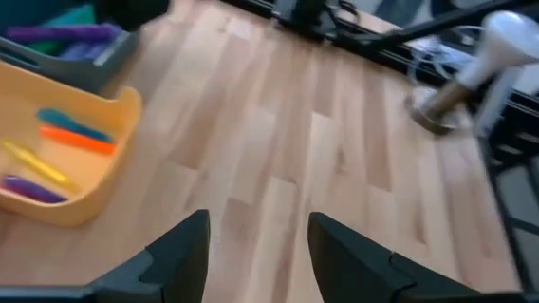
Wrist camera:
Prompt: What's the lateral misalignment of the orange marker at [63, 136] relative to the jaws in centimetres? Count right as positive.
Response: -20.2

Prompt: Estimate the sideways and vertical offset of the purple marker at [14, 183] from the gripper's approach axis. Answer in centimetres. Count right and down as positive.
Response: [-22.7, 5.4]

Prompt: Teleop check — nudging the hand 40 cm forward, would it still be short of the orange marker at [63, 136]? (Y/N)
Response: N.

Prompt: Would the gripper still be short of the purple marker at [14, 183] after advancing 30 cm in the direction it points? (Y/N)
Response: N.

